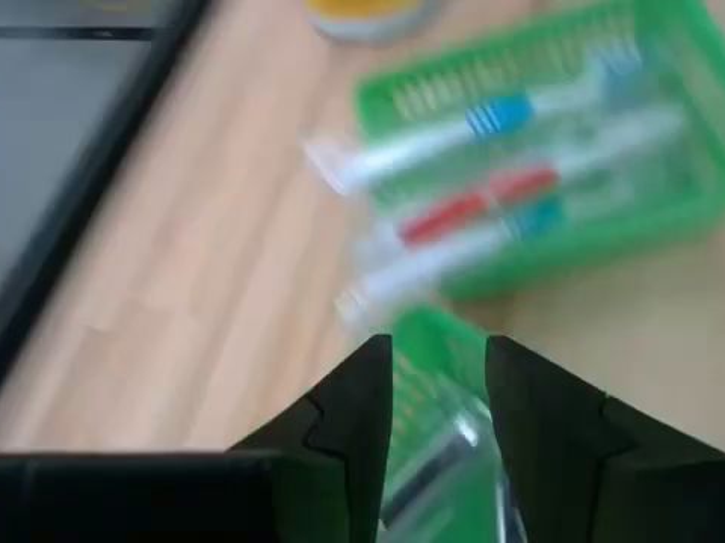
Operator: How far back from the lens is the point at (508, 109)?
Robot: 20.6 cm
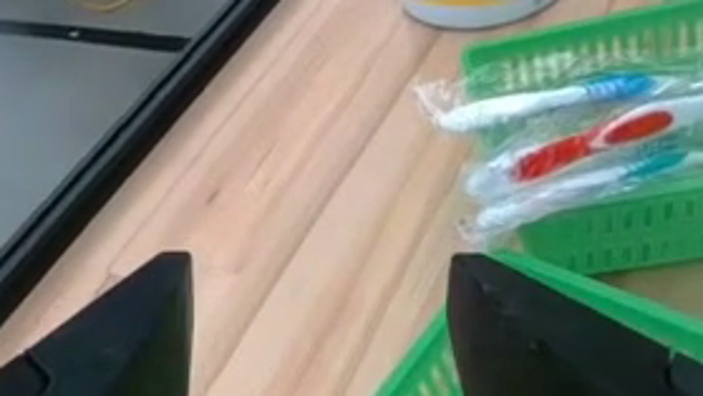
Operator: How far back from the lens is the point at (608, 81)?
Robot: 35.1 cm
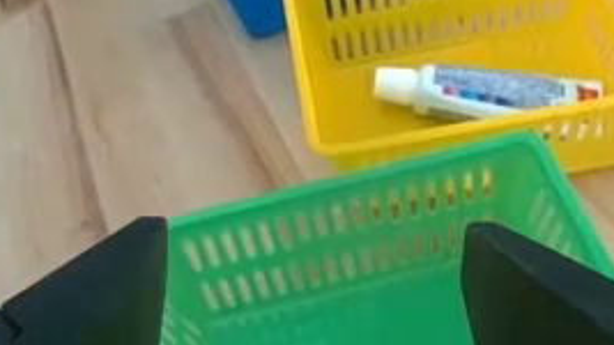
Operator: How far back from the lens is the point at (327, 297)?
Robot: 30.3 cm
